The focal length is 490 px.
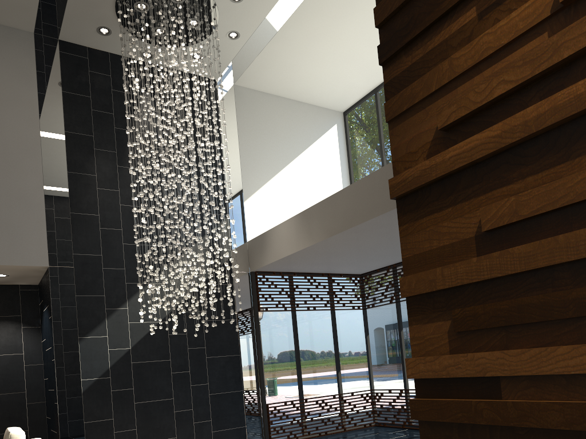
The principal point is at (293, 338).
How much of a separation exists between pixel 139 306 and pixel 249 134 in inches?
138

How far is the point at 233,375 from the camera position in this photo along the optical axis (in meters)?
7.64

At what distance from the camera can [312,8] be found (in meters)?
6.54

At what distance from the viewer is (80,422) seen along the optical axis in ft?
21.0

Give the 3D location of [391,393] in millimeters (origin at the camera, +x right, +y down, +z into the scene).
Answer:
(1712, 966, 8558)

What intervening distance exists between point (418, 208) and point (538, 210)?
29 centimetres

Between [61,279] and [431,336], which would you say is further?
[61,279]

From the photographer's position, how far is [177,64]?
6.33 m

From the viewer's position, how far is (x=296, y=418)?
818 centimetres

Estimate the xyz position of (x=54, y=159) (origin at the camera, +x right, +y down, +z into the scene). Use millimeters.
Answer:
(-3154, -2360, 6529)

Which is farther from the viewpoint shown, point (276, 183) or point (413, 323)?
point (276, 183)

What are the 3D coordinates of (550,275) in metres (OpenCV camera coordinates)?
(0.45, -0.11, 0.86)

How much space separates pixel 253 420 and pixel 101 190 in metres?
4.01

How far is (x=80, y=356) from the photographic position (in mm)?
6482

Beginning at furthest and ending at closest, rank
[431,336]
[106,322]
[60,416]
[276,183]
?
[276,183] > [106,322] > [60,416] > [431,336]

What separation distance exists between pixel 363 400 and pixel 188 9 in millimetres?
6456

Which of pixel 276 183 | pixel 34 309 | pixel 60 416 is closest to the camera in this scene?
pixel 60 416

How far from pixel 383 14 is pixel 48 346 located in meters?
6.66

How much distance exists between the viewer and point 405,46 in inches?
43.7

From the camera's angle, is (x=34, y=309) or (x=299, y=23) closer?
(x=299, y=23)

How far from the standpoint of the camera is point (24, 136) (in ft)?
20.9

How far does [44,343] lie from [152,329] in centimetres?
217

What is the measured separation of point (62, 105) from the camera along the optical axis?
262 inches
